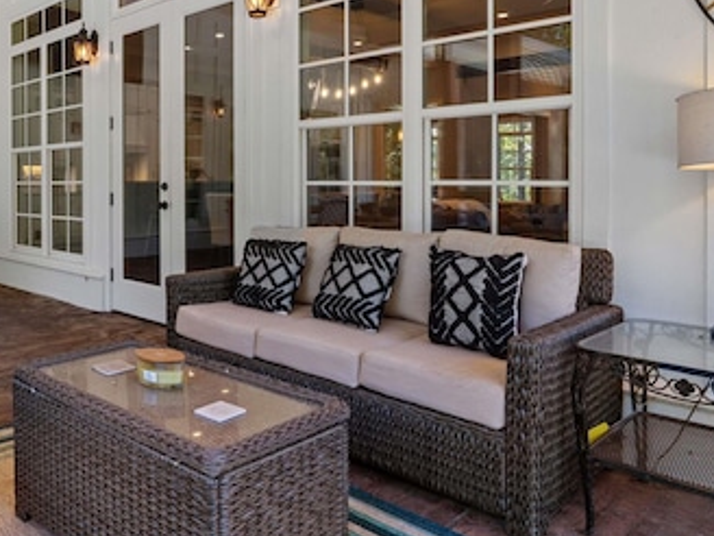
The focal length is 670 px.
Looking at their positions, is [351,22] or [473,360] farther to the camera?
[351,22]

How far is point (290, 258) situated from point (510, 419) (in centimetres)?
143

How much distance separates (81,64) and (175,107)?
4.30 feet

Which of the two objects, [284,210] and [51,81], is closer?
[284,210]

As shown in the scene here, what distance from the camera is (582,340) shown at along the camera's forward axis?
2482 mm

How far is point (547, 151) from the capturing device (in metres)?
3.18

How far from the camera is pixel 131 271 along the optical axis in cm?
511

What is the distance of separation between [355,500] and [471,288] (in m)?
0.90

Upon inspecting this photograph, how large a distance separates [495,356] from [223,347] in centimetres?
124

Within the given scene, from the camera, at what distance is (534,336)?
2.30 m

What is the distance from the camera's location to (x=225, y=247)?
14.8ft

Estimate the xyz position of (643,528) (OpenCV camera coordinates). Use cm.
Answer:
(89, 82, 249)

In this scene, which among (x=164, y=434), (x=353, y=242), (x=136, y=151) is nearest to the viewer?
(x=164, y=434)

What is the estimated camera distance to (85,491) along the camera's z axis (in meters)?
1.88

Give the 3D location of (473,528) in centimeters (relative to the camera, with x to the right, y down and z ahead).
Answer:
(35, 83, 240)

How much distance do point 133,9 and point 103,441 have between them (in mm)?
4054

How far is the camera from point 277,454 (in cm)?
173

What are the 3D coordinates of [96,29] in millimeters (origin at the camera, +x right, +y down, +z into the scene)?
(-2158, -1983, 5094)

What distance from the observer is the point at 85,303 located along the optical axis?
545cm

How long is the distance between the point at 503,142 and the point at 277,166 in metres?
1.40

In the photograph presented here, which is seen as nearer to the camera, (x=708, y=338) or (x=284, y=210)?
(x=708, y=338)

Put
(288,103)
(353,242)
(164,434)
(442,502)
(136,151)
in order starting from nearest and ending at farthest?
1. (164,434)
2. (442,502)
3. (353,242)
4. (288,103)
5. (136,151)

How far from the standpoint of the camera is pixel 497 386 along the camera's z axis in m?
2.35
